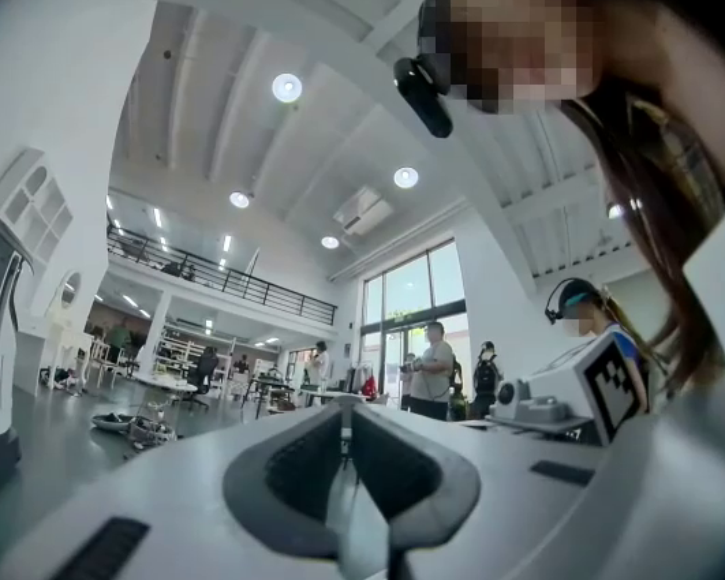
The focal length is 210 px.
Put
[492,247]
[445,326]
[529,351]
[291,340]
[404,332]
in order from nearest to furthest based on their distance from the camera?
[529,351] → [492,247] → [445,326] → [404,332] → [291,340]

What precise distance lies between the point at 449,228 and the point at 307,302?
4681 millimetres

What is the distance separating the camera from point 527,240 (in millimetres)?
2203

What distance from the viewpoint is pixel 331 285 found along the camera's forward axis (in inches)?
294.43

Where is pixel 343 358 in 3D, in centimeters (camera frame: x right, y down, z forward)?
(-57.8, 211.2, 611.5)

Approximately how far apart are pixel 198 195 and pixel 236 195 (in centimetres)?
187.0

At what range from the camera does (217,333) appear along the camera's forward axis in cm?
574.8

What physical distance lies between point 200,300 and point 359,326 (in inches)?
179.66

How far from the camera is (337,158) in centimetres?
454.2

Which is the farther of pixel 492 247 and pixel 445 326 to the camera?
pixel 445 326

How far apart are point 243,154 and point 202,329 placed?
209.95 inches

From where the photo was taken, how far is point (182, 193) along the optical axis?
14.584ft

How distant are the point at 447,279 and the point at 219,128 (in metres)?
6.60

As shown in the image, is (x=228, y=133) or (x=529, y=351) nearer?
(x=529, y=351)

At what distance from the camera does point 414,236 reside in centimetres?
533.9

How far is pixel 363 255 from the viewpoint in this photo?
6255 mm

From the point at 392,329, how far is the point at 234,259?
6162 millimetres

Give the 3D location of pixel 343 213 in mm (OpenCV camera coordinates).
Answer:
(-478, -1992, 5191)

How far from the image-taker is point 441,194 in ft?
15.90

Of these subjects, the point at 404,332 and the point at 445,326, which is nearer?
the point at 445,326

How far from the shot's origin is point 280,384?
336.8 cm

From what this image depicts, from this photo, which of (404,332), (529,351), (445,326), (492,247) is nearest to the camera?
(529,351)

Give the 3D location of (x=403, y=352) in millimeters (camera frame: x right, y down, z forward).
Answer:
(1030, 1552, 4943)
